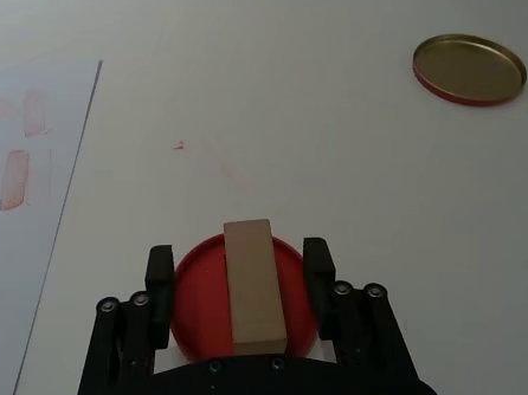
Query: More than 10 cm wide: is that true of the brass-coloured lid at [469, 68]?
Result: No
